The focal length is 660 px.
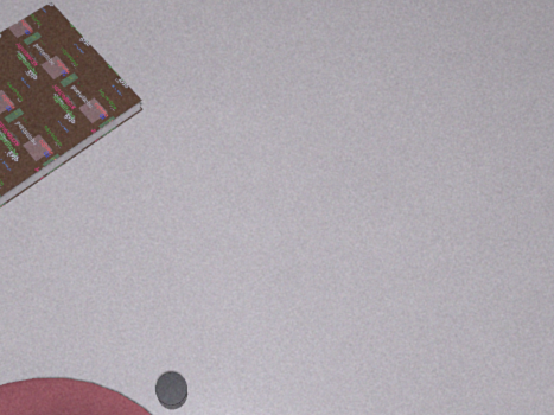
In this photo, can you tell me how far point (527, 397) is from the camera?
1.750 feet

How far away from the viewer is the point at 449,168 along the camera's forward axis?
60.3 cm

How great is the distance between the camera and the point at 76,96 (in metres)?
0.569

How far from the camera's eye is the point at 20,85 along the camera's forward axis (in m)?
0.566

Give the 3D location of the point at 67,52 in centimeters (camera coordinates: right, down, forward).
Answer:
(-19.2, -14.2, 58.5)

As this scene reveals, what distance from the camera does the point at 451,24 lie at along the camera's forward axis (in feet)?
2.189

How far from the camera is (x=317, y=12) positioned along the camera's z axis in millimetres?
655

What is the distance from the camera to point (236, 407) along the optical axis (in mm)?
503

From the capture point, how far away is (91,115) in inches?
22.18

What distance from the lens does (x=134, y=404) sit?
18.78 inches
